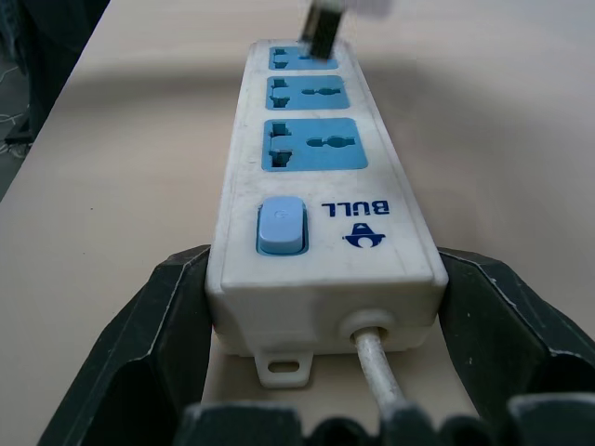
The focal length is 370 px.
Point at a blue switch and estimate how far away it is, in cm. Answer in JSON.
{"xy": [282, 217], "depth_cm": 8.7}
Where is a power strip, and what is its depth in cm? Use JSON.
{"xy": [325, 255], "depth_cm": 8.3}
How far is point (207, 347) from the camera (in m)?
0.083
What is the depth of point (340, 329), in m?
0.088
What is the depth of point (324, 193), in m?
0.098
